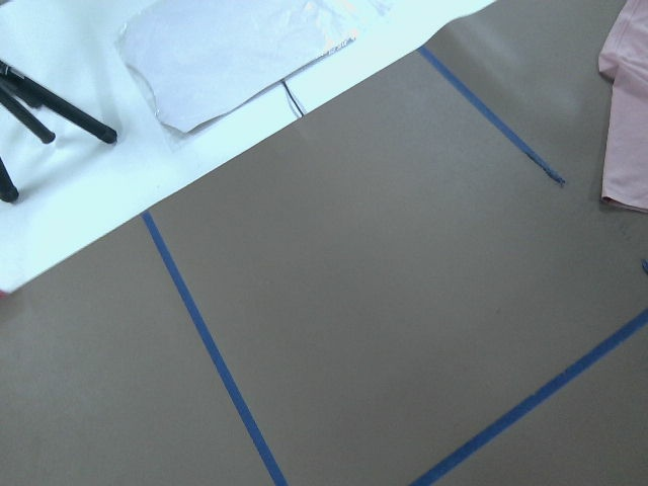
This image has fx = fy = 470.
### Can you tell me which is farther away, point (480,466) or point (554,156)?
Point (554,156).

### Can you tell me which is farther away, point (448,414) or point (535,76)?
Point (535,76).

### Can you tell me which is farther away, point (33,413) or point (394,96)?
Point (394,96).

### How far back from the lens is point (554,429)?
About 16.4 in.

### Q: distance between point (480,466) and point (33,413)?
About 17.4 in.

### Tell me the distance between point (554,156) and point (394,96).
About 7.8 in.

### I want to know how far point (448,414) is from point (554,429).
About 3.6 in.

